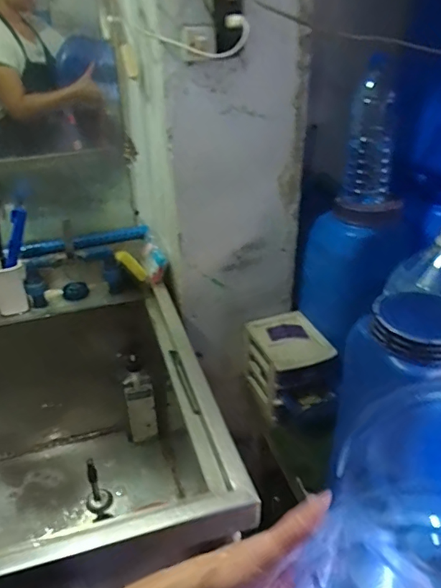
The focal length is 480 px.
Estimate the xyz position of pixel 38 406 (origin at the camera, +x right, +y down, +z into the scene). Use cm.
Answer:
(-44.0, 27.2, 114.0)

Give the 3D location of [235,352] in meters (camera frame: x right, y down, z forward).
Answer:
(0.034, 0.135, 1.112)

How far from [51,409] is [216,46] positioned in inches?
34.81

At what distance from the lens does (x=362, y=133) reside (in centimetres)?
86.6

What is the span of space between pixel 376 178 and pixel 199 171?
1.060 feet

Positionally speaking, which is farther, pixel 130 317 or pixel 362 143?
pixel 130 317

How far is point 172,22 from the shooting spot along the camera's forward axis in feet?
2.407

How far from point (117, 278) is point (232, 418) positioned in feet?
1.586

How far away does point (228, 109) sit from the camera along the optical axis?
2.668 feet

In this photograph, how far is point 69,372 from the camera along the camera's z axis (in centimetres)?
113.1

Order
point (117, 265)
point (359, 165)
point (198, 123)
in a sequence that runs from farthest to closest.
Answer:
point (117, 265) → point (359, 165) → point (198, 123)

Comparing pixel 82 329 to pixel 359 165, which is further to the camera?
pixel 82 329

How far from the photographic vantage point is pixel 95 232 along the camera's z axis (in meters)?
1.096

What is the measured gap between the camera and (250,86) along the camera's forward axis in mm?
798

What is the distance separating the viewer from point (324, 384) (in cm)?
97.6

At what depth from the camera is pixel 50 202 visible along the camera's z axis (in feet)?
3.831

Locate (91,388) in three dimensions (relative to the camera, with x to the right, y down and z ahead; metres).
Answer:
(-0.323, 0.237, 1.181)

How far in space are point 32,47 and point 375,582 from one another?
1.787m

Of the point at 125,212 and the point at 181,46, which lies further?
the point at 125,212

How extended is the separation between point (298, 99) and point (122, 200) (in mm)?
441

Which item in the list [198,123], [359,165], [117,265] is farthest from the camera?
[117,265]

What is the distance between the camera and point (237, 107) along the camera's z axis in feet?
2.682

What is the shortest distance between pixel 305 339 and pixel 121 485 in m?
0.529
